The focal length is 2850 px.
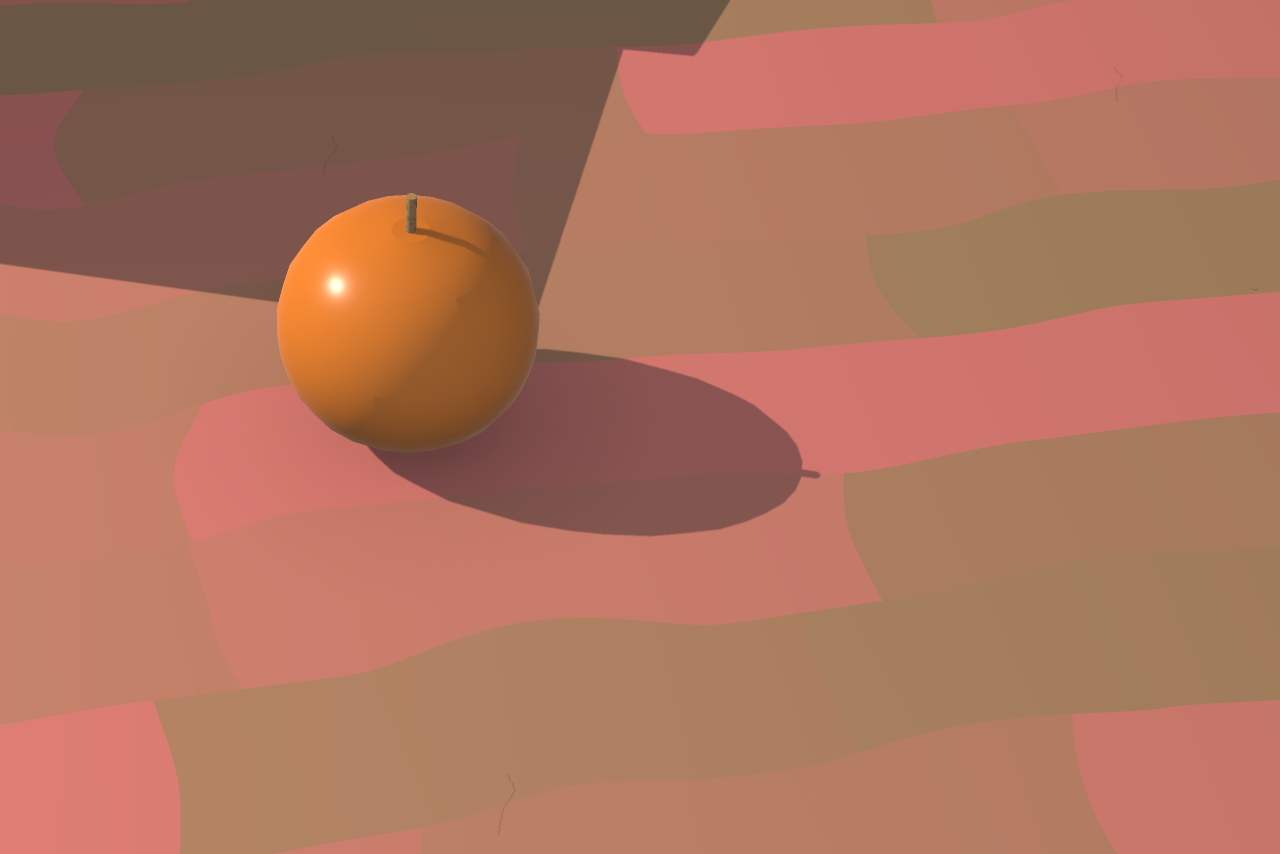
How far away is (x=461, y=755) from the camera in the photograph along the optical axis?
635 mm

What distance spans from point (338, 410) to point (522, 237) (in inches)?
4.40

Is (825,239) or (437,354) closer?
(437,354)

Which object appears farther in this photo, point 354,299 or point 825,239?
point 825,239

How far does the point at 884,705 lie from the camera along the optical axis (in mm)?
655

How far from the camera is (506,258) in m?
0.683

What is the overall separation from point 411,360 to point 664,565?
0.258ft

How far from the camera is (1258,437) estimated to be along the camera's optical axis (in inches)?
28.85

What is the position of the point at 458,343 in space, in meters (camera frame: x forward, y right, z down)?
(0.668, -0.043, -0.020)

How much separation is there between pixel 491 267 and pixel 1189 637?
0.188m

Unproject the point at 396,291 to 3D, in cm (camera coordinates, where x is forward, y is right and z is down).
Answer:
(66.6, -5.7, -3.2)

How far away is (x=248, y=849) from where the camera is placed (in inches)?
24.07

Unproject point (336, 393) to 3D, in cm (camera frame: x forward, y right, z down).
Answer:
(67.4, -7.2, -0.8)

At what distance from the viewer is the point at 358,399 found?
2.206 feet

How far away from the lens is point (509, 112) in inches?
31.94

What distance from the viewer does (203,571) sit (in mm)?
670

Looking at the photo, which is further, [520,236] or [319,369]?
[520,236]

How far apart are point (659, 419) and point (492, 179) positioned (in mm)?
105

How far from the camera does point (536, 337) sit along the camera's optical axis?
691mm

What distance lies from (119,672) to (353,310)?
99mm

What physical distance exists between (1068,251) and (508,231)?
0.505 feet
